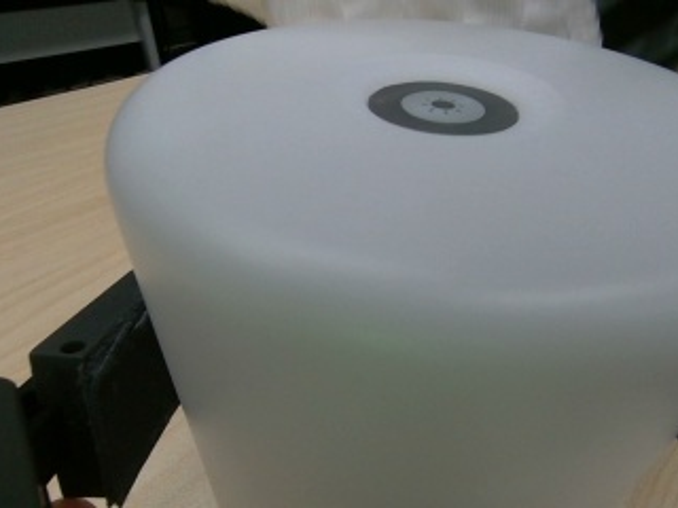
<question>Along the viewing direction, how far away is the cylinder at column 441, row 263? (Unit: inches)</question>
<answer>about 1.2 in</answer>
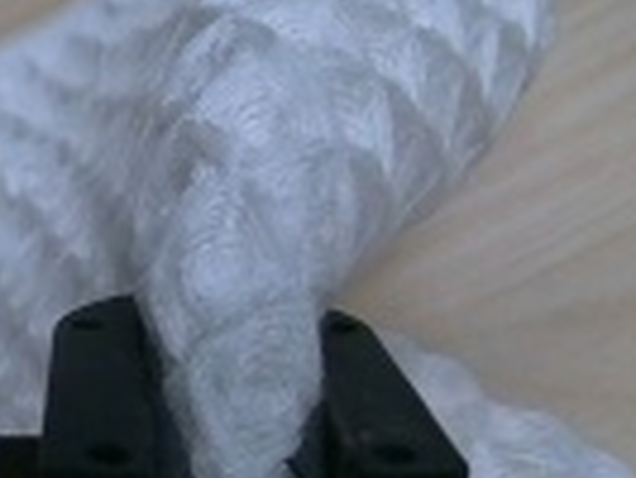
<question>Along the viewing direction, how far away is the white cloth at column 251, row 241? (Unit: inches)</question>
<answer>about 3.9 in</answer>
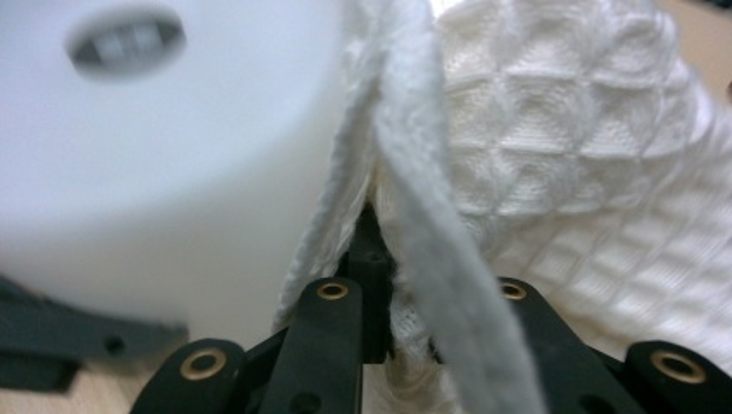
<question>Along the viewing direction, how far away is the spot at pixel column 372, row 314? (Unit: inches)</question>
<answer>about 3.2 in</answer>
